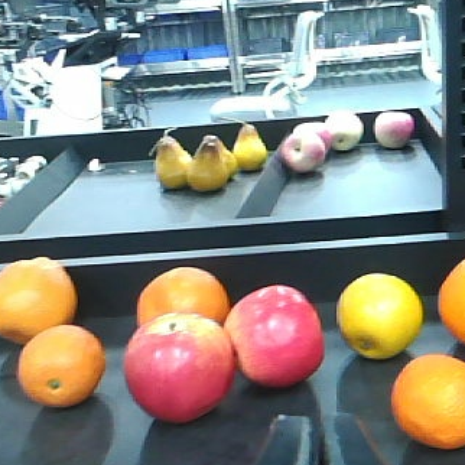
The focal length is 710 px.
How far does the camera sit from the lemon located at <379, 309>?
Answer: 674 mm
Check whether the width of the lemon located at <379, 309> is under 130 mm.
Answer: yes
